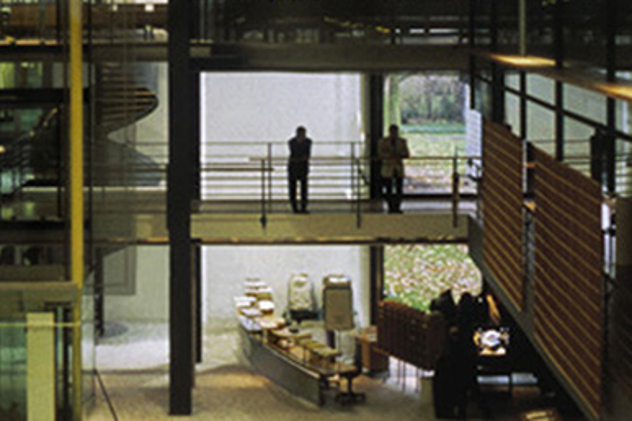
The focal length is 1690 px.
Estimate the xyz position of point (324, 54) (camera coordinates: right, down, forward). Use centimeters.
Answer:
(11, -213, 2320)

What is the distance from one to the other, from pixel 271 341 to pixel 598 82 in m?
11.9

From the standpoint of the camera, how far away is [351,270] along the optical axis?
27.9 metres

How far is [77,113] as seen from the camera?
21084 mm

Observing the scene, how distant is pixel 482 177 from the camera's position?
21.3 meters

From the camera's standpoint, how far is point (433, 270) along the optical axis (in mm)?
27146

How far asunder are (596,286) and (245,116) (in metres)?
15.4

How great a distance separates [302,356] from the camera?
23.5 metres

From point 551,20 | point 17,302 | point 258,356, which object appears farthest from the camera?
point 258,356

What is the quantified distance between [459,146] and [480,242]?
17.8 feet

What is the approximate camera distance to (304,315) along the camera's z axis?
2759 cm

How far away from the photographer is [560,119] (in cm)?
1749

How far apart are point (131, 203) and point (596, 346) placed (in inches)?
463

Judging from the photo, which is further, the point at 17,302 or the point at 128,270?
the point at 128,270

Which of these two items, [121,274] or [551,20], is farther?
[121,274]

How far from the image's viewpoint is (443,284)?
89.1ft

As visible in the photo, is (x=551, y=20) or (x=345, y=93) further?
(x=345, y=93)

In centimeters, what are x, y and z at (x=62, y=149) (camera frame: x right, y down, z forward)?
(-324, -79, 2159)

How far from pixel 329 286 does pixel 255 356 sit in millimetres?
2138

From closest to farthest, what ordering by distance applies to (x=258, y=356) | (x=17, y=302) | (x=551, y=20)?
1. (x=551, y=20)
2. (x=17, y=302)
3. (x=258, y=356)

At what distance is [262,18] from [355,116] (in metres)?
3.52

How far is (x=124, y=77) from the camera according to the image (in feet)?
76.0

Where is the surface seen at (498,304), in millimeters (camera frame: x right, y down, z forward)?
(2693, 1388, 25238)
